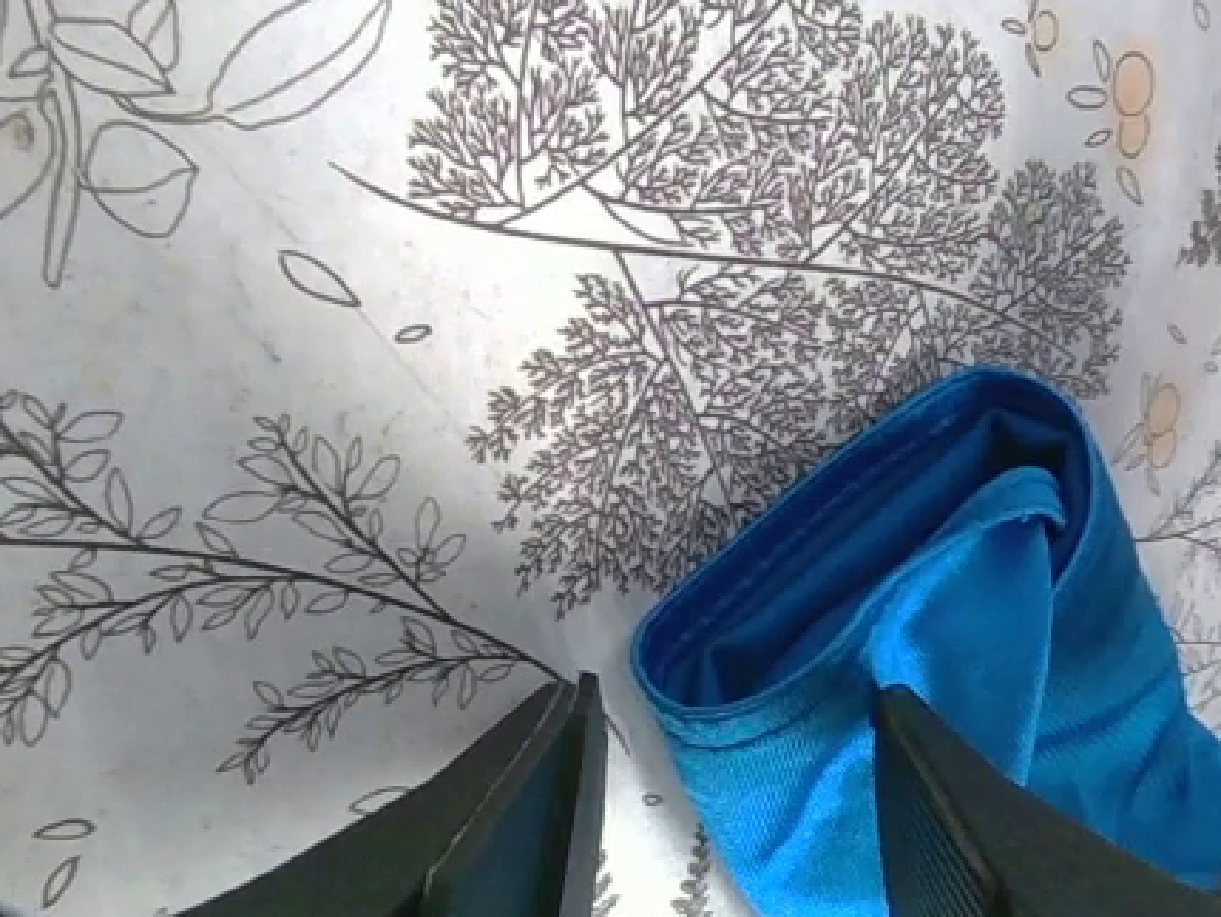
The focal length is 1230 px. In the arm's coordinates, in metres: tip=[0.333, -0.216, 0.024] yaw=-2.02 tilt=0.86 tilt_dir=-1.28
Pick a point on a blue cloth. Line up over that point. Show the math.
Blue cloth: at (935, 574)
Spot straight below the gripper: (722, 695)
Gap right in the image ≈ 0.031 m
Gap up in the image ≈ 0.010 m
Image right, in the arm's axes = (cos(yaw), sin(yaw)) = (cos(-2.02), sin(-2.02)) = (-0.434, -0.901)
Image up, in the arm's axes = (-sin(yaw), cos(yaw)) = (0.901, -0.434)
Move = gap right × image right + gap up × image up = 0.031 × (-0.434, -0.901) + 0.010 × (0.901, -0.434) = (-0.004, -0.032) m
New position = tip + move = (0.333, -0.216) + (-0.004, -0.032) = (0.329, -0.248) m
Length of the move = √((-0.004)² + (-0.032)²) = 0.032 m
Already lined up (within 0.02 m)? 0.032 ≥ 0.02, so no
